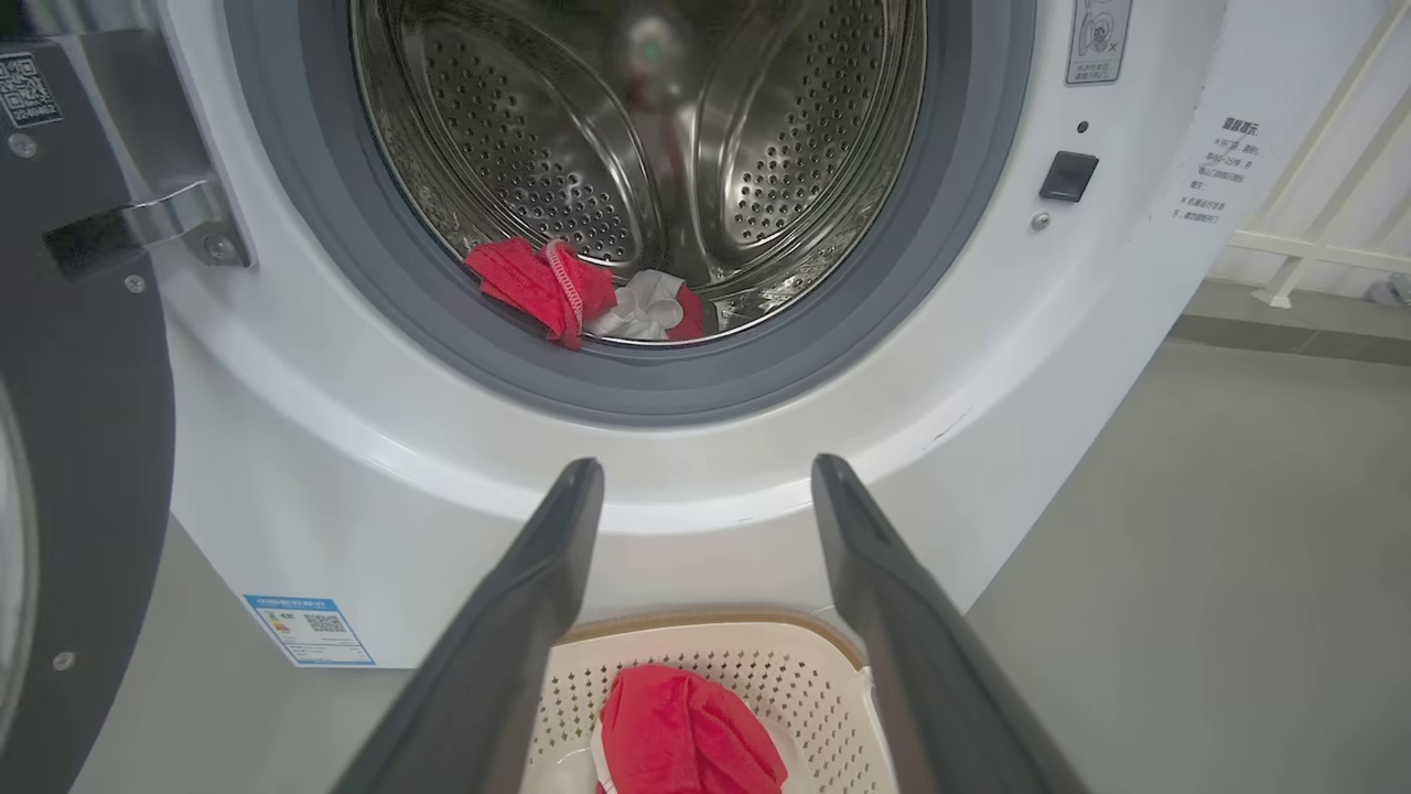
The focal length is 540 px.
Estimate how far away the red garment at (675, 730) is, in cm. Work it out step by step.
Actual span ≈ 13.4 cm
Edge pixels: (601, 730), (765, 730)
Span in the image = 765 − 601 = 164 px
Distance = focal length × actual span ÷ span in the image = 540 × 13.4 ÷ 164 = 44.1 cm
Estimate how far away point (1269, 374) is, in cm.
120.4
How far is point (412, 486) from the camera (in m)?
0.337
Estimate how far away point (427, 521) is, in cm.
35.8
